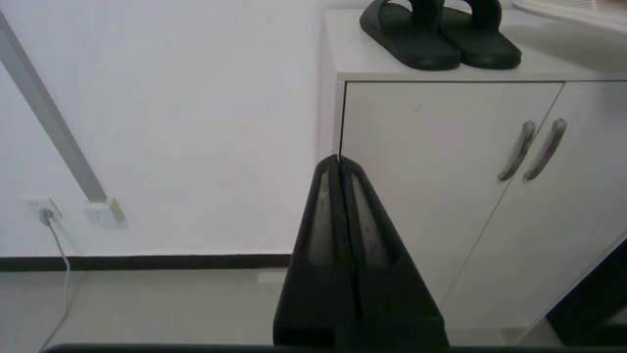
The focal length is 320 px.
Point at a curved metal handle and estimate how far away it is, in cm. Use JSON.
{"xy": [560, 124], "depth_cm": 33.4}
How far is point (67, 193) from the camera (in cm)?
70.8
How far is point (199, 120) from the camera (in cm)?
60.1
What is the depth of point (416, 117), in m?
0.323
